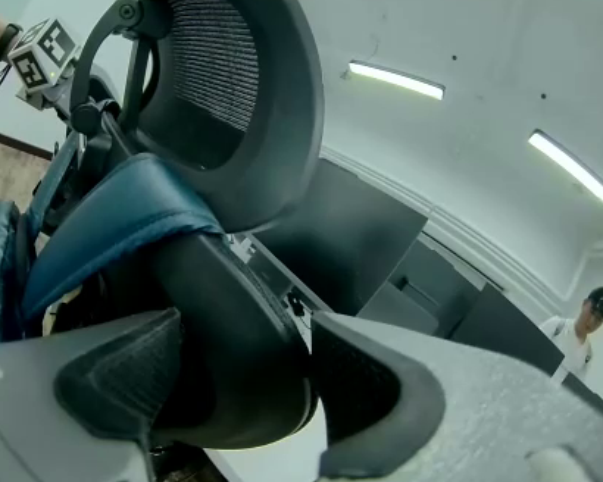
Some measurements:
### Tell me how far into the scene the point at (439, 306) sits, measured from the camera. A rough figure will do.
about 74 cm

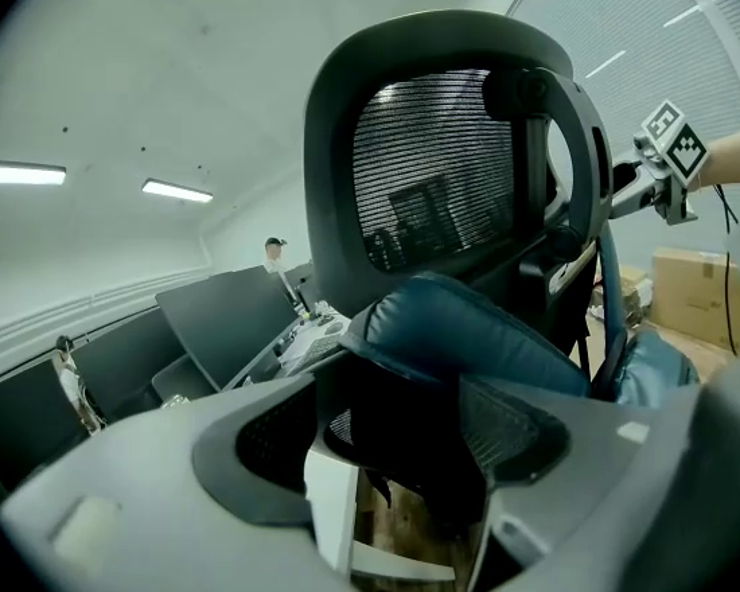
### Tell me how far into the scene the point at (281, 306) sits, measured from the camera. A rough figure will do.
about 88 cm

